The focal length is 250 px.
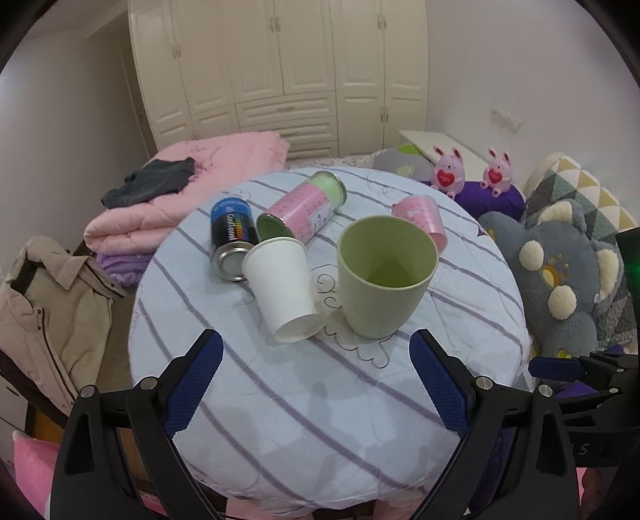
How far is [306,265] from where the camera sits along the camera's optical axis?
24.5 centimetres

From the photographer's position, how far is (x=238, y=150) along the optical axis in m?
1.146

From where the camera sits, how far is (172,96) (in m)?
1.408

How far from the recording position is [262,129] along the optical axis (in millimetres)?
1740

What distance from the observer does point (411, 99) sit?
1594 millimetres

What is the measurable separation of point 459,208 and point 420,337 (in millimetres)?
375

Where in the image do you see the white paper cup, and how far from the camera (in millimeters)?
(282, 288), 215 millimeters

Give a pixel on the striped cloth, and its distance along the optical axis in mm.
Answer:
[304, 404], 188 mm

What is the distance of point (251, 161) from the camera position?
1067 mm

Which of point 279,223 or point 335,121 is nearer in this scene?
point 279,223

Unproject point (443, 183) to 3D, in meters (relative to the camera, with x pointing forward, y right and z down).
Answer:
(0.638, 0.383, -0.238)

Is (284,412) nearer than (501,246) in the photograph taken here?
Yes

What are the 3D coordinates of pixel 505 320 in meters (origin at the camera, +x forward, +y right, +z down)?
(0.219, 0.222, 0.066)

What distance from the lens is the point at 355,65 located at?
4.606 ft

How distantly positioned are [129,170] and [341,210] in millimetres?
3340

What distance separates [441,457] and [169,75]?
2.371 m

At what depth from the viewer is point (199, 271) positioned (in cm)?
31.6

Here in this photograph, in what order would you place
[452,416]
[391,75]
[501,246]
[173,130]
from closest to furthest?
[452,416] → [501,246] → [391,75] → [173,130]

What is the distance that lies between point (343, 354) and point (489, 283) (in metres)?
0.208

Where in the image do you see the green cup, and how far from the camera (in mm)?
(384,276), 236 mm
